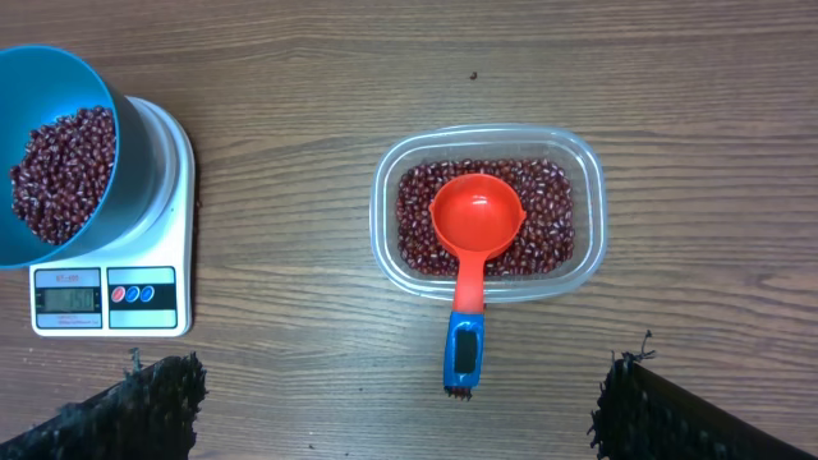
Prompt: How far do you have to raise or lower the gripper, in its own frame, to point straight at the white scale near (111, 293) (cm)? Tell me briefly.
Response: It's 13.6 cm down in the gripper's frame.

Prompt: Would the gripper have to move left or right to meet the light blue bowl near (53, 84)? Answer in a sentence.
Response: Horizontally, the light blue bowl near (53, 84) is offset from the gripper to the left.

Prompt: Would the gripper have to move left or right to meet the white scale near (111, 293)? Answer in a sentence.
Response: Horizontally, the white scale near (111, 293) is offset from the gripper to the left.

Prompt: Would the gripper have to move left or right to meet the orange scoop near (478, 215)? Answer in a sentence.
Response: Horizontally, the orange scoop near (478, 215) is offset from the gripper to the right.

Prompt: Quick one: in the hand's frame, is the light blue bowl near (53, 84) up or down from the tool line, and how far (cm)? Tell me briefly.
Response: Move 3.7 cm up.

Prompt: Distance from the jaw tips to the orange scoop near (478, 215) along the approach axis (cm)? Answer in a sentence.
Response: The forward distance from the fingertips along the tool axis to the orange scoop near (478, 215) is 21.5 cm.

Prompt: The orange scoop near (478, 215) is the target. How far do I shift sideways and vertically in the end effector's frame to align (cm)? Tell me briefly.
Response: Go 5.3 cm right and 4.9 cm down.

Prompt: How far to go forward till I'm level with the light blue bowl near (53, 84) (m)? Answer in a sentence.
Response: Along where the gripper points, the separation between its tips and the light blue bowl near (53, 84) is 0.289 m.

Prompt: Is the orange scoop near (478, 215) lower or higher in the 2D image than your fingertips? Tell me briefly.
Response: In the 2D image, the orange scoop near (478, 215) appears higher than the fingertips.

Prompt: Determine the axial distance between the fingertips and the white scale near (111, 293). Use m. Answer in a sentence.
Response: The fingertips would draw even with the white scale near (111, 293) after a forward move of 0.239 m.

